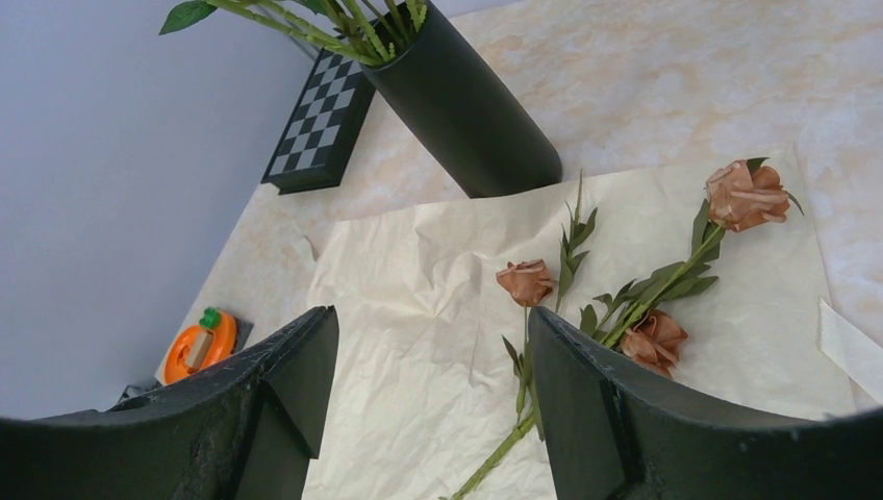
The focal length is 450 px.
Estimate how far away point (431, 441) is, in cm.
40.6
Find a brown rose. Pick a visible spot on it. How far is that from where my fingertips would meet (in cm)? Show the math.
Where the fingertips would meet: pixel (429, 315), depth ≈ 14.9 cm
Brown rose: pixel (746, 195), depth ≈ 27.1 cm
Forward = object depth - fingertip depth = 27.1 - 14.9 = 12.2 cm
Right of the fingertips ≈ 18.9 cm
Down from the fingertips ≈ -5.6 cm
Straight-line distance = sqrt(forward^2 + right^2 + down^2) = sqrt(12.2^2 + 18.9^2 + (-5.6)^2) = 23.2 cm
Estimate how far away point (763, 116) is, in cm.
36.6
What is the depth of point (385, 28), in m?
0.32
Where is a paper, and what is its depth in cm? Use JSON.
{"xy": [421, 411], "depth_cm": 42.5}
